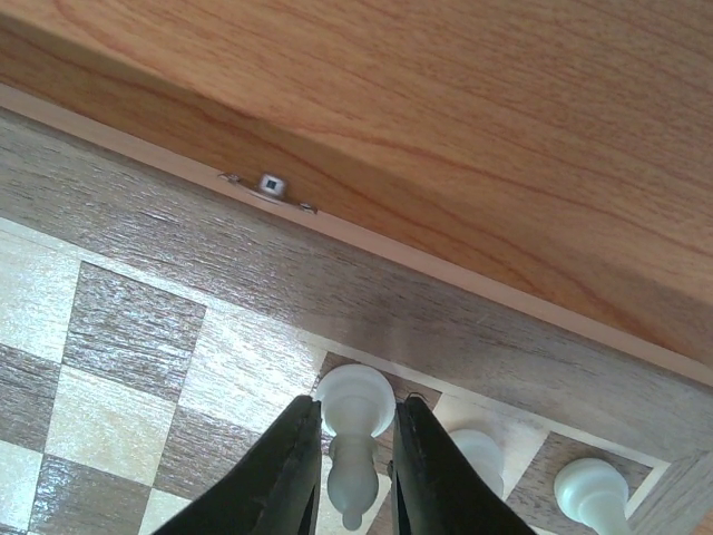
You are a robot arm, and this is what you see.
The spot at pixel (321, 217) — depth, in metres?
0.112 metres

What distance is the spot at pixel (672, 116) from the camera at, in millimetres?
110 millimetres

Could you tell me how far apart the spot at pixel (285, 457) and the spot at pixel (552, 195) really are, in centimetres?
9.5 centimetres

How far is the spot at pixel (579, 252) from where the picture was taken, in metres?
0.122 metres

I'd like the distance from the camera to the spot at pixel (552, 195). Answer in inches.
4.6 inches

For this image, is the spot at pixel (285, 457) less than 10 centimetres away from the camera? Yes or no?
yes

